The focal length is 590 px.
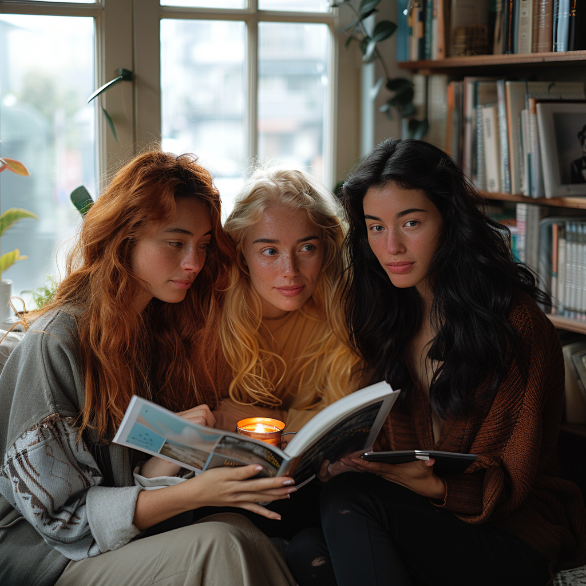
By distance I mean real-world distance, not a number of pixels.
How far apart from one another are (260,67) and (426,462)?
1.61 meters

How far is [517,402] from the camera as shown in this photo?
3.90ft

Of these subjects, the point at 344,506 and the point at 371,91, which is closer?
the point at 344,506

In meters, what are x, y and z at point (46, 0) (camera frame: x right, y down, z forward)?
(-0.79, -0.93, 1.89)

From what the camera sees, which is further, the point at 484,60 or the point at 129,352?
the point at 484,60

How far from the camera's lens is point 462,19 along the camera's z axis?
2.03 m

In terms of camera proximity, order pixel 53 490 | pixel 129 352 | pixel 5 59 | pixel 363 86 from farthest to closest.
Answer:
pixel 363 86 → pixel 5 59 → pixel 129 352 → pixel 53 490

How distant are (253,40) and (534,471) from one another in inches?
66.9

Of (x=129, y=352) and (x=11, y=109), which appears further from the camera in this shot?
(x=11, y=109)

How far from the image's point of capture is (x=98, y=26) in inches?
77.0

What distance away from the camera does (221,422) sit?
145 cm

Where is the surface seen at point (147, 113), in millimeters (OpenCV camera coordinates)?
(-500, -620, 2047)

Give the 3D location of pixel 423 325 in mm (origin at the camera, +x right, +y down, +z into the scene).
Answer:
(314, 79, 1433)

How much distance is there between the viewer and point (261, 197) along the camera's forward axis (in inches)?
57.5

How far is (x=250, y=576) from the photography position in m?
1.05

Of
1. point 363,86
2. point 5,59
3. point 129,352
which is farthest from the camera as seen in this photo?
point 363,86

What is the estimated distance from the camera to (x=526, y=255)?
193 centimetres

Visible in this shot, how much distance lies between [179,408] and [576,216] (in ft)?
4.51

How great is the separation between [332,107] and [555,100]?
814 mm

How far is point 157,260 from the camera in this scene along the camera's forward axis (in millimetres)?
1239

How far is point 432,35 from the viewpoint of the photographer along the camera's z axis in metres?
2.11

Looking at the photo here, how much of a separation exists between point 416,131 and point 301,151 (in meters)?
0.44

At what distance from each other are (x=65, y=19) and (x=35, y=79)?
22 cm
